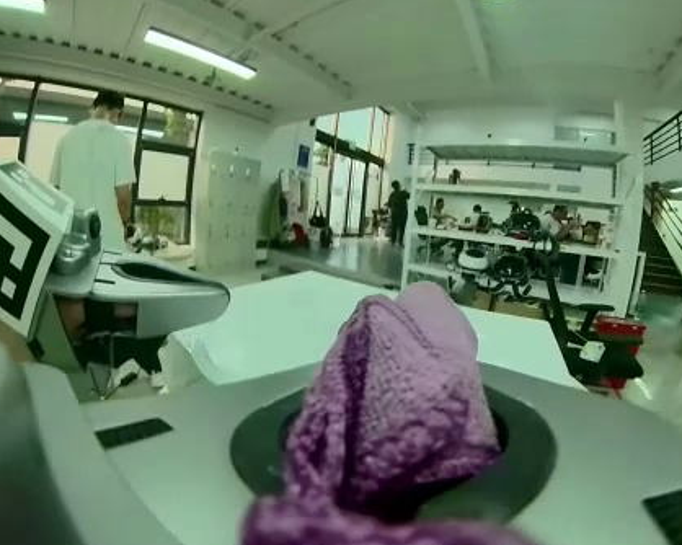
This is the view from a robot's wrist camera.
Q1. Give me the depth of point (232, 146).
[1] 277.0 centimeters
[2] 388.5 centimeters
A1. [2] 388.5 centimeters

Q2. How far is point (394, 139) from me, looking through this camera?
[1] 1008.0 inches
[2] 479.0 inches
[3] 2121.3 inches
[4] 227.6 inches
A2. [4] 227.6 inches

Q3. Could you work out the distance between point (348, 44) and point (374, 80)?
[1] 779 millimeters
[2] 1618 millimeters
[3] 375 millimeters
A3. [1] 779 millimeters

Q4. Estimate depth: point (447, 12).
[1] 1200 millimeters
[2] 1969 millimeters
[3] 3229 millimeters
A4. [1] 1200 millimeters

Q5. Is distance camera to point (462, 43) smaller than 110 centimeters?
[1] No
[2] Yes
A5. [1] No

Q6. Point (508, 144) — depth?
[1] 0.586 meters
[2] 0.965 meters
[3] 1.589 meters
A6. [3] 1.589 meters

